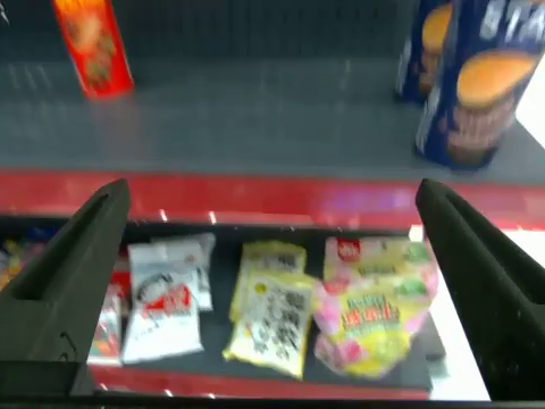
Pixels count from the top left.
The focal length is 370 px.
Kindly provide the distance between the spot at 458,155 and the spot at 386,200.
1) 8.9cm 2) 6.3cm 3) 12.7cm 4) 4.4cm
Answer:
2
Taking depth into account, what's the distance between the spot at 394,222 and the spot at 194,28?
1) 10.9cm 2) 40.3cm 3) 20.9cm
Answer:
2
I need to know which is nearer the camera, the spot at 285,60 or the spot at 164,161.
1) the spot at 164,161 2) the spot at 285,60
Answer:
1
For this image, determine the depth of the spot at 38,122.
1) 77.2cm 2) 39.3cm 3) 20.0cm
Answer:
2
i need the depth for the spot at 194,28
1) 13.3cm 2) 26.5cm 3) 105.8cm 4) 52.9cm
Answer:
4
